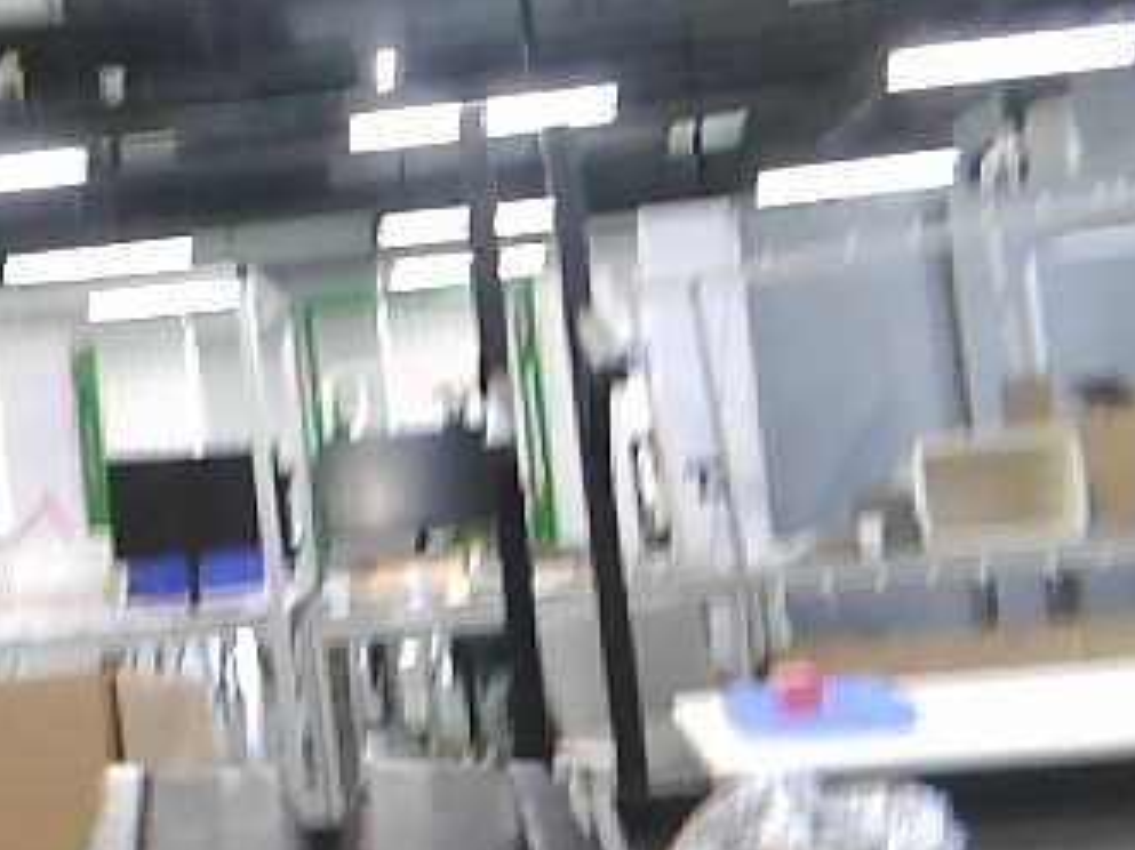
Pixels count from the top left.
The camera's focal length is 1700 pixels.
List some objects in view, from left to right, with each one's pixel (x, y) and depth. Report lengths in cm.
1. red object: [797, 690], 216.2 cm
2. blue tray: [862, 704], 214.9 cm

